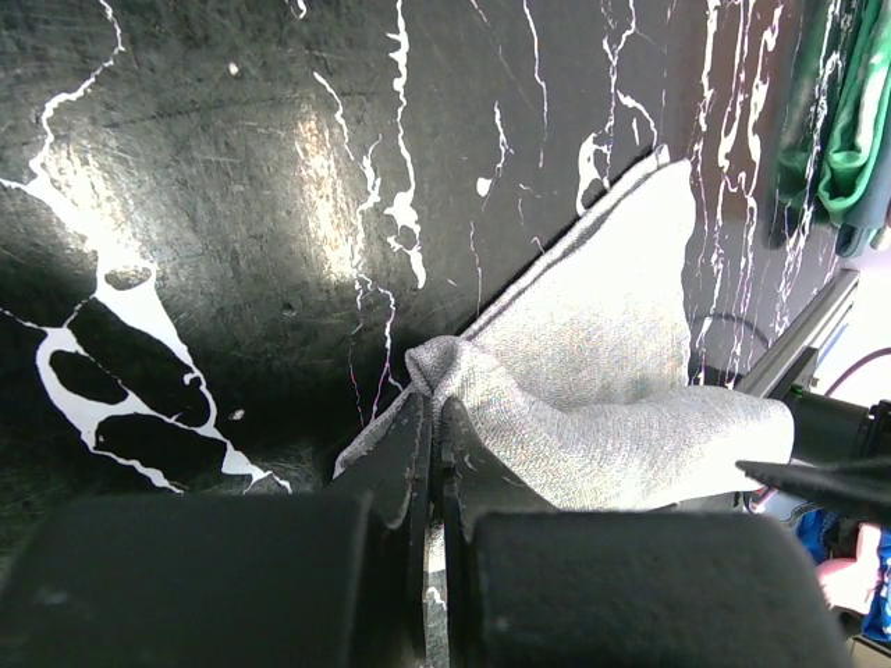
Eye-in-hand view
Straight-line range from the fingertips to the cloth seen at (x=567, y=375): 3 in.
